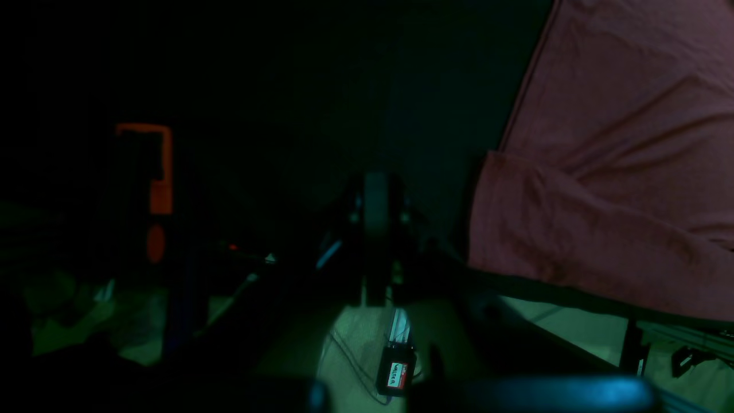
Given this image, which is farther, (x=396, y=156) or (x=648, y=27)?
(x=648, y=27)

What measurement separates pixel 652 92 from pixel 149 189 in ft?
1.34

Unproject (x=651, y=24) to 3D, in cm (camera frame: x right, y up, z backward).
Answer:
(25.4, 16.8, -27.8)

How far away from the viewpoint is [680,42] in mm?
287

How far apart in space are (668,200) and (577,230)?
0.11 m

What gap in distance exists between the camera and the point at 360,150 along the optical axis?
0.22m

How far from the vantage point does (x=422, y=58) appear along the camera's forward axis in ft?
0.76

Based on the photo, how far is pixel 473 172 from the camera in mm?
242

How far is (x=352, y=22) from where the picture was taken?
22.2cm

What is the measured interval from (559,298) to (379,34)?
0.26 m

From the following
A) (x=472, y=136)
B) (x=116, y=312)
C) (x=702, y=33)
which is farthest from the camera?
(x=702, y=33)

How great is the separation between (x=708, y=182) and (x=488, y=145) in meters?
0.24

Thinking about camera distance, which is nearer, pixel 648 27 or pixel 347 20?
pixel 347 20

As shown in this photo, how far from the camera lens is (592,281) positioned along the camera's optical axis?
10.28 inches

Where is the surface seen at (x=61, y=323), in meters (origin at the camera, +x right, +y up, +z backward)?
(-0.193, -0.071, -0.189)

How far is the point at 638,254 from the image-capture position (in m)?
0.27

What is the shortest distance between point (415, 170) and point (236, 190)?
0.413ft

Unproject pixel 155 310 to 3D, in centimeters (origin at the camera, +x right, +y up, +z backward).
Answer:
(-13.9, -6.5, -19.8)

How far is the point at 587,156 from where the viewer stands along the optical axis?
0.26m

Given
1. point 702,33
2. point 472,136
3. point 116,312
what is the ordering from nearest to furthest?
1. point 116,312
2. point 472,136
3. point 702,33

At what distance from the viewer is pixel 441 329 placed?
74mm

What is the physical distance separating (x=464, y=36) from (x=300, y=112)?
139 mm
